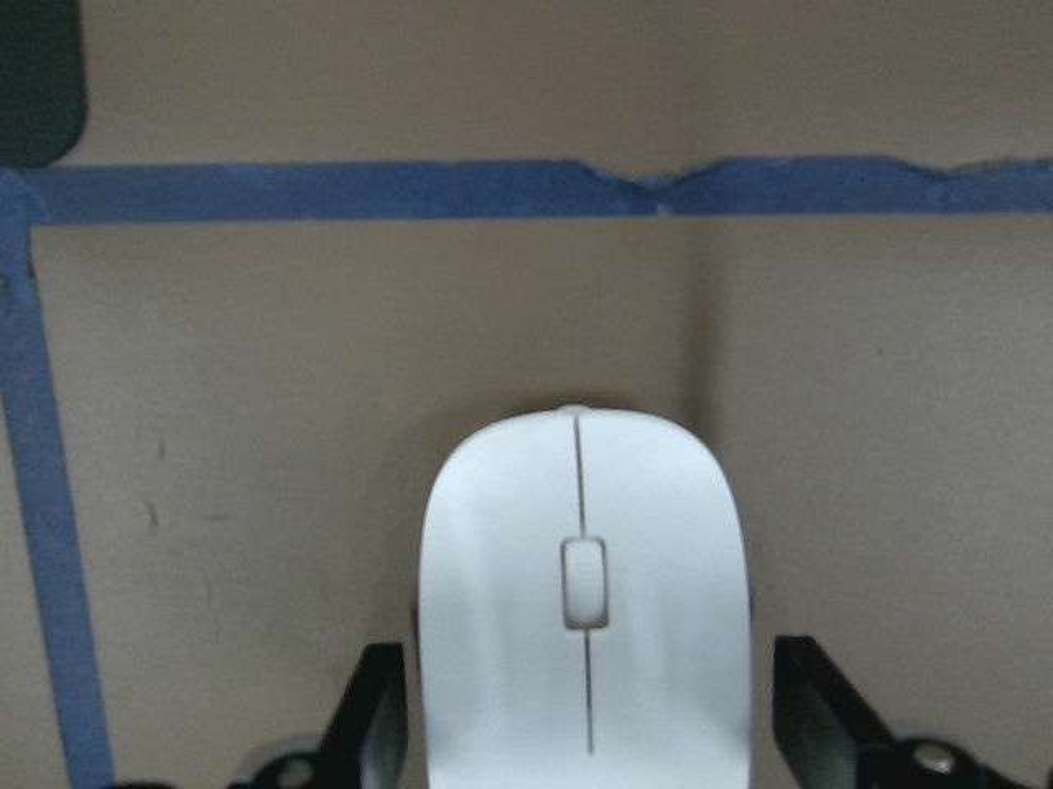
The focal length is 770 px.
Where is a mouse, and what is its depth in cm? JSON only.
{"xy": [583, 604], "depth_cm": 12.9}
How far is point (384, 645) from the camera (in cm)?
14.8
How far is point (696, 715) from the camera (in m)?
0.133
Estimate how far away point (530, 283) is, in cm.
13.8
